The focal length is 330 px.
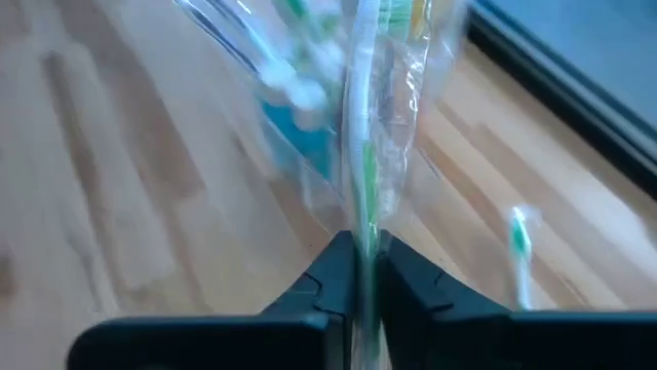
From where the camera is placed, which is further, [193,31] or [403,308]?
[193,31]

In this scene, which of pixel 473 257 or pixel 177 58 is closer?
pixel 473 257

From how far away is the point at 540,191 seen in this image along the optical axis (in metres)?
0.279

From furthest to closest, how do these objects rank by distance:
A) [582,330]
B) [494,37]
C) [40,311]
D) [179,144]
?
[494,37] → [179,144] → [40,311] → [582,330]

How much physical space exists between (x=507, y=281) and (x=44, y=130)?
40.6 centimetres

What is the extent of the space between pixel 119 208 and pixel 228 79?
15.4 cm

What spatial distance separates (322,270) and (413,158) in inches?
9.12

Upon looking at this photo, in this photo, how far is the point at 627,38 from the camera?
389 mm

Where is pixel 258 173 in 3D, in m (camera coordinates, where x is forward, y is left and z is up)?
(0.279, 0.065, 0.009)

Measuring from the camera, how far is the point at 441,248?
0.253 meters

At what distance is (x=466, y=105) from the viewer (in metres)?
0.322

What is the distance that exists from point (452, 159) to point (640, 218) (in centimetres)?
15.8

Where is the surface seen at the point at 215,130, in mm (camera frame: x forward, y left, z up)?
(298, 108, 49)

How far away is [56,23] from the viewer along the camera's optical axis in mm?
355

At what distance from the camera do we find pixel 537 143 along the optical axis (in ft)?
0.994

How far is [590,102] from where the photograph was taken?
1.019 ft

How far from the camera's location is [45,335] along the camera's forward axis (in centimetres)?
21.5
